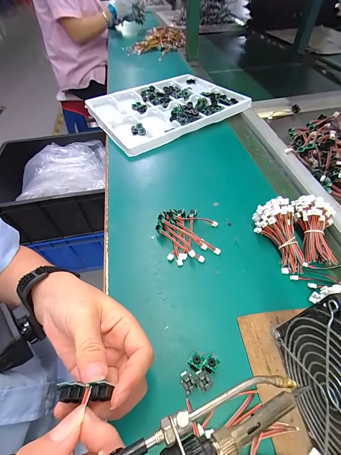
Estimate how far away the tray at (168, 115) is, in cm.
58.6
